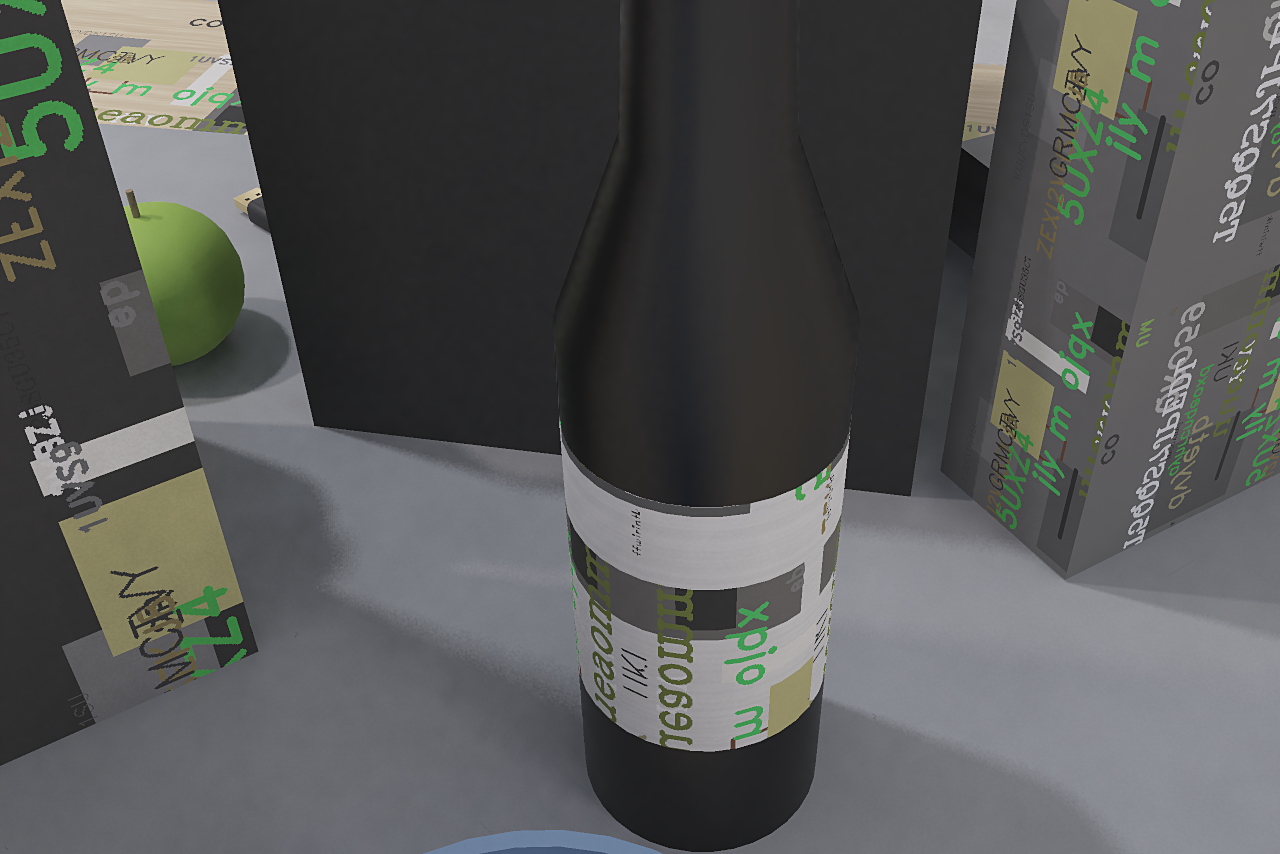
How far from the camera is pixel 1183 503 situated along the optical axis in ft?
1.334

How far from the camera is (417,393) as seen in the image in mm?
440

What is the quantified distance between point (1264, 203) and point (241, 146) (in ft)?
1.452

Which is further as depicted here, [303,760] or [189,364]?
[189,364]

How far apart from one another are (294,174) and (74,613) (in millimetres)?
139

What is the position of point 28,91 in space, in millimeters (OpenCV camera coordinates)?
(-120, -66, 266)

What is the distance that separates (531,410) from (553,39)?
0.127 m

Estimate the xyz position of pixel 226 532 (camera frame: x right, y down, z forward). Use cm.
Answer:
(-12.8, 3.3, 41.9)

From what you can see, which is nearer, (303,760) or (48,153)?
(48,153)

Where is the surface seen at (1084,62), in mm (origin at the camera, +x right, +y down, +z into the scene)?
(106, -87, 321)

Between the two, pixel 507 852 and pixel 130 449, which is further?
pixel 130 449

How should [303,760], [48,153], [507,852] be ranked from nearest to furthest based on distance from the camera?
[507,852] → [48,153] → [303,760]

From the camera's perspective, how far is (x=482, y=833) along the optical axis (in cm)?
33.5

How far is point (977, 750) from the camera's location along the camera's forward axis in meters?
0.351

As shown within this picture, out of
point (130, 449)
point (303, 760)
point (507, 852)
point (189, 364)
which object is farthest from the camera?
point (189, 364)

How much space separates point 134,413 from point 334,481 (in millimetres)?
123

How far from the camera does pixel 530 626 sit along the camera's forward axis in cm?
38.7

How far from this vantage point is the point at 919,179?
35.6 centimetres

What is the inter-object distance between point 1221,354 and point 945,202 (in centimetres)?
8.8

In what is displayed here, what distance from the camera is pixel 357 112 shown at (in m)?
0.377

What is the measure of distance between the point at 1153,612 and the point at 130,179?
17.89 inches

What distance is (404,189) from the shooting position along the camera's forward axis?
15.36 inches

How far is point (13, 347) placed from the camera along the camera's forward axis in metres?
0.293
